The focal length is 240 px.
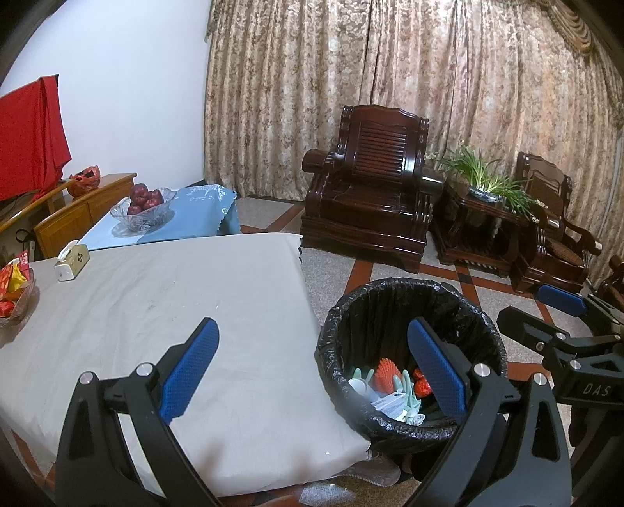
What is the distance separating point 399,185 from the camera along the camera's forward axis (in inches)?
68.19

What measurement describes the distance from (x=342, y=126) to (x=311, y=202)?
785mm

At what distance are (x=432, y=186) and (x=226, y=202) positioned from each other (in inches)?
42.45

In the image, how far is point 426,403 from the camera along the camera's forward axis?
453mm

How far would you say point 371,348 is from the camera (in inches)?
19.94

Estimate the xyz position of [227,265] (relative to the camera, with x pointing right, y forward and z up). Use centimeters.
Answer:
(-20.4, 54.1, -2.4)

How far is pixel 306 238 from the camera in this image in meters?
1.573

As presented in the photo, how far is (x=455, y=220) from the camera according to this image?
140.6 cm

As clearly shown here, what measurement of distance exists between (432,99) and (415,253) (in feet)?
4.466

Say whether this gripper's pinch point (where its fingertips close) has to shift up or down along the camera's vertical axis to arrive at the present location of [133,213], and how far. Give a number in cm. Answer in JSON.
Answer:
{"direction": "up", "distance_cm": 17.6}

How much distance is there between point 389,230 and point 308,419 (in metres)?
1.245

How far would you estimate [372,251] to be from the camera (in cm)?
161.6

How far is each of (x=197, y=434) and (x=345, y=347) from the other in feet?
1.005

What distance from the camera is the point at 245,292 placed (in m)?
0.469

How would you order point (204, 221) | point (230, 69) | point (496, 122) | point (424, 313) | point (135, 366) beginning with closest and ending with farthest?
1. point (135, 366)
2. point (424, 313)
3. point (204, 221)
4. point (496, 122)
5. point (230, 69)

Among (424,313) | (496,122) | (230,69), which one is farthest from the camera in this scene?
(230,69)

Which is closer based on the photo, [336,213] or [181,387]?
[181,387]

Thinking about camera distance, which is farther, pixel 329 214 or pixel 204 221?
pixel 329 214

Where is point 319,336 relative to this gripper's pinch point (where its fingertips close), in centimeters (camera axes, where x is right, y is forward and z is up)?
(0.8, 25.9, -10.2)

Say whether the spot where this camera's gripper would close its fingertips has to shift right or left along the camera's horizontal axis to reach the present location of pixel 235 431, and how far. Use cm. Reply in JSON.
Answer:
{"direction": "left", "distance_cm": 10.1}

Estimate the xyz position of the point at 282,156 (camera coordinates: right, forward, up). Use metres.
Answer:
(-0.314, 2.198, 0.964)

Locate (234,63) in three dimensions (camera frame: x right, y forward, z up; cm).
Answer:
(-83.2, 178.1, 198.7)

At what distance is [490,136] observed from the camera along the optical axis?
1439mm

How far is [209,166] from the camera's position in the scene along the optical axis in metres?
2.415

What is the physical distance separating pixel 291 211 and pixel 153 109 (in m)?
1.655

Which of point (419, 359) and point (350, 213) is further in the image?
point (350, 213)

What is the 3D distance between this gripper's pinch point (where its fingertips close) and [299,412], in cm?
22.4
